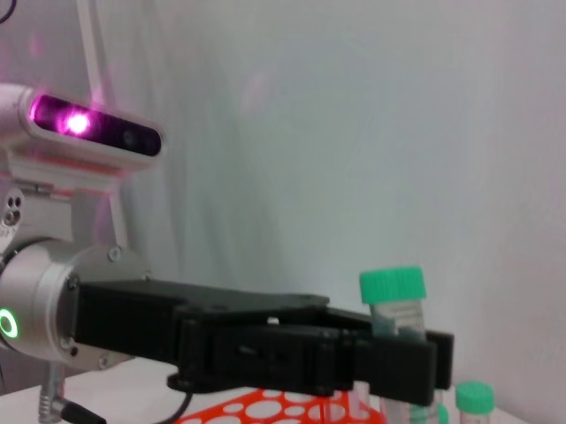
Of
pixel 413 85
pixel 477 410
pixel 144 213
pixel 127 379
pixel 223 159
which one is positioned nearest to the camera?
pixel 477 410

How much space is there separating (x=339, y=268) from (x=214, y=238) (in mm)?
334

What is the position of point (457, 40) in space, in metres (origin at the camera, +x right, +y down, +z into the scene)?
(0.143, -0.147, 0.458)

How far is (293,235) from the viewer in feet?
2.336

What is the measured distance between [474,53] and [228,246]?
1.745 ft

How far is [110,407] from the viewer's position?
22.13 inches

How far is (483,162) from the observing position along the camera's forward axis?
1.486 ft

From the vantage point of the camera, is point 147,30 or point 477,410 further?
point 147,30

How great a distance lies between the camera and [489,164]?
0.448 meters

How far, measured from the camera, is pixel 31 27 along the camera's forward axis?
1.110 m

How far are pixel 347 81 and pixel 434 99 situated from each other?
12.5cm

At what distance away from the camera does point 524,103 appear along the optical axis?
0.415 meters

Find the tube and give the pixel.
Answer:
(394, 303)

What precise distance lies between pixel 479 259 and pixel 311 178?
0.249 m

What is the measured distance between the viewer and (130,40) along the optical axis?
1.109 m

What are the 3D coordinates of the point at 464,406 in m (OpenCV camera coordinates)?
(0.097, 0.107, 0.299)

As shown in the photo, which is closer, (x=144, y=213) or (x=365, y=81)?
(x=365, y=81)

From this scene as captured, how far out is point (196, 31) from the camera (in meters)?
0.854
